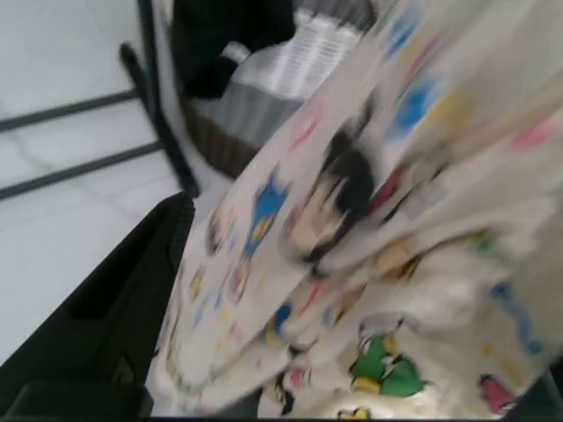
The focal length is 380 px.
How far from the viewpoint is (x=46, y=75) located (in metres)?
0.86

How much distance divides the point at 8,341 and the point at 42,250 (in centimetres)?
16.2

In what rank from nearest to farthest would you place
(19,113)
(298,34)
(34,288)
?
(298,34) < (34,288) < (19,113)

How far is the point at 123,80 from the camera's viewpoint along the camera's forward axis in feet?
2.97

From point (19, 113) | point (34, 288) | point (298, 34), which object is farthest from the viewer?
point (19, 113)

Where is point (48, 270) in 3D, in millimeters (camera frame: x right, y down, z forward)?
(-424, 109, 723)

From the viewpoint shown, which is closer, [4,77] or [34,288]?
[34,288]

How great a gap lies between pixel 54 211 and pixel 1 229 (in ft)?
0.29

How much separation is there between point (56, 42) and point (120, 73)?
5.98 inches

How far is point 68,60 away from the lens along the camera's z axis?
89.1cm

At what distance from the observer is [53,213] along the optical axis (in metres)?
0.76

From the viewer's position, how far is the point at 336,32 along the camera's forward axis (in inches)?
19.02

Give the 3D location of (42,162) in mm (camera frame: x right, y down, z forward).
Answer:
(-475, -97, 793)

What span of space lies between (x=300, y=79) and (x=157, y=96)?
1.209ft

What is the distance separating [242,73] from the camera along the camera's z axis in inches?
22.19

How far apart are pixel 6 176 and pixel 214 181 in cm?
39.2

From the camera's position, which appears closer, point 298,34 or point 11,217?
point 298,34

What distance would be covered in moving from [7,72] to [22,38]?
3.81 inches

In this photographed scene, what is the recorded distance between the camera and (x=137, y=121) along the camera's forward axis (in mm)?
876

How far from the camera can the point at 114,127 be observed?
857 mm

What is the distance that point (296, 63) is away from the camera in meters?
0.53

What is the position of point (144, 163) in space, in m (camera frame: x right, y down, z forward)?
(-0.292, -0.102, 0.843)

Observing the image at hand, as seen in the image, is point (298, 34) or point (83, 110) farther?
point (83, 110)
